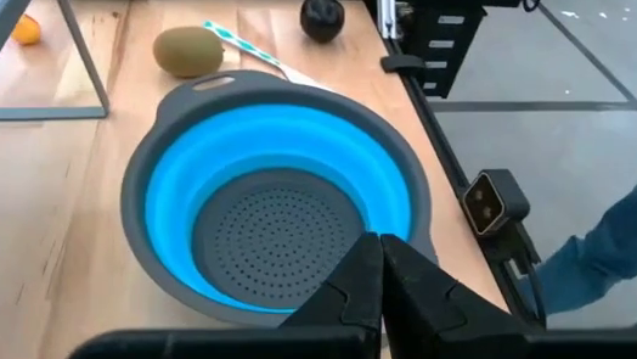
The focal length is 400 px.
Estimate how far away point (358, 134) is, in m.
0.33
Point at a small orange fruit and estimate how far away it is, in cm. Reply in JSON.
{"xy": [27, 34], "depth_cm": 42.6}
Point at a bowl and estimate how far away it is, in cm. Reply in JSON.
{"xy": [272, 170], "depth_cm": 35.6}
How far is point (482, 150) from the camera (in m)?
1.66
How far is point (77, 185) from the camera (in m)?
0.33
